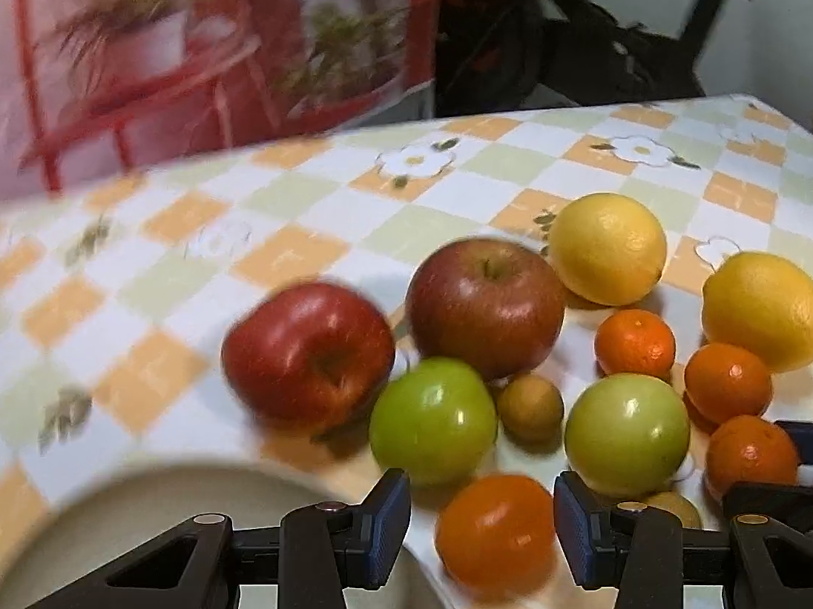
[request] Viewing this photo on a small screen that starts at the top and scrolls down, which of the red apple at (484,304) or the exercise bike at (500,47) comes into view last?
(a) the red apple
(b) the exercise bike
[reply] (a)
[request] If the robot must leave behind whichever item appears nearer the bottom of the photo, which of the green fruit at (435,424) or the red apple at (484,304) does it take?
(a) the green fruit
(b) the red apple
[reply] (b)
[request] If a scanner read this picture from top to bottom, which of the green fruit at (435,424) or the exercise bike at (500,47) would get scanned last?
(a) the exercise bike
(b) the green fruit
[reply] (b)
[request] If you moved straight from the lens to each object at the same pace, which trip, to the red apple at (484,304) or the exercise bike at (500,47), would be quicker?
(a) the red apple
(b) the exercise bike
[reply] (a)
